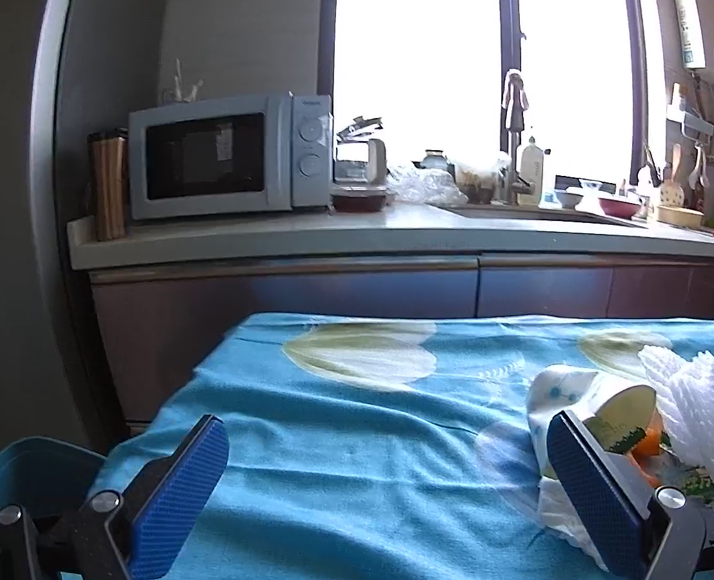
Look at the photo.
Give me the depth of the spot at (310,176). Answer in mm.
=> Maybe 818 mm.
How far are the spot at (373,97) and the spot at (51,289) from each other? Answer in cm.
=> Roughly 111 cm in a straight line.
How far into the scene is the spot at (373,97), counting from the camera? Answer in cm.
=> 124 cm, roughly.
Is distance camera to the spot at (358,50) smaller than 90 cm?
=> No.
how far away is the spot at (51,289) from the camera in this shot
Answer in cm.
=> It's roughly 54 cm from the lens.
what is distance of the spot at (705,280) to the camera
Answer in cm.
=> About 80 cm from the camera.
